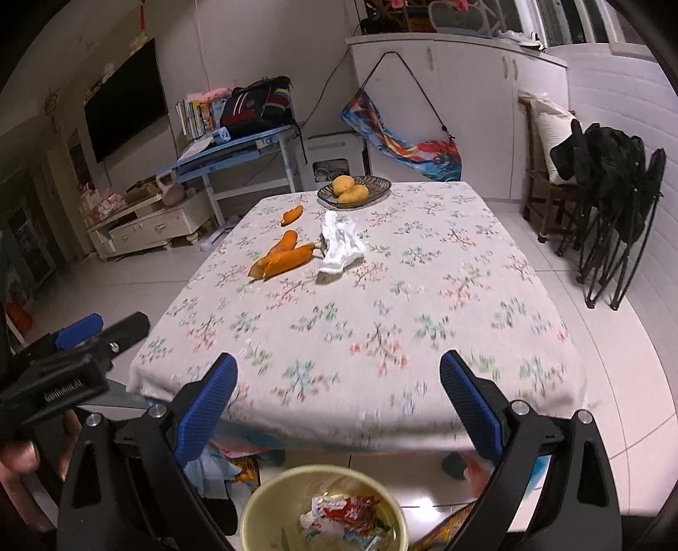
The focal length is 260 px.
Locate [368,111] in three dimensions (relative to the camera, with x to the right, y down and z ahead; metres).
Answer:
(0.137, -0.809, 1.020)

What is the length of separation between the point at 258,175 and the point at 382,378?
5.294 ft

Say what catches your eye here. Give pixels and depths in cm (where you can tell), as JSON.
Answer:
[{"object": "dark plate", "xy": [376, 186]}, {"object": "yellow bin", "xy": [258, 499], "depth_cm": 24.9}, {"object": "crumpled white tissue", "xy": [339, 246], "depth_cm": 34.4}, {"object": "smaller peel", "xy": [293, 215], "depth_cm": 46.8}]

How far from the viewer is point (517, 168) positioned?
1061 millimetres

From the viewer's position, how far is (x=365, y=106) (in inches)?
39.65

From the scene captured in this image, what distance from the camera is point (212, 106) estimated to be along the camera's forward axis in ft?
3.914

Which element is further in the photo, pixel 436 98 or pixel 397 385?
pixel 436 98

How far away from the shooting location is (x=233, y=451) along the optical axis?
357 millimetres

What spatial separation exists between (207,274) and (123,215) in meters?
1.974

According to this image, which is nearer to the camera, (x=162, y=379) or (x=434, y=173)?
(x=162, y=379)

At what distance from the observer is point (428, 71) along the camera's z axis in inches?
33.74

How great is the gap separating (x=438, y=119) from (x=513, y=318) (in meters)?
1.192

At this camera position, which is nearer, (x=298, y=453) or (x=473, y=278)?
(x=473, y=278)

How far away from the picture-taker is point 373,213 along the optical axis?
0.442 m

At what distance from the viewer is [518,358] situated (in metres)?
0.174

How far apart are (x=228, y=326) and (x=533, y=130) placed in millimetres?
1517

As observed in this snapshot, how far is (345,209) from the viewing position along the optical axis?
47.4 cm

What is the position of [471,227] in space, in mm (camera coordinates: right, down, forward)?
(202, -86, 353)
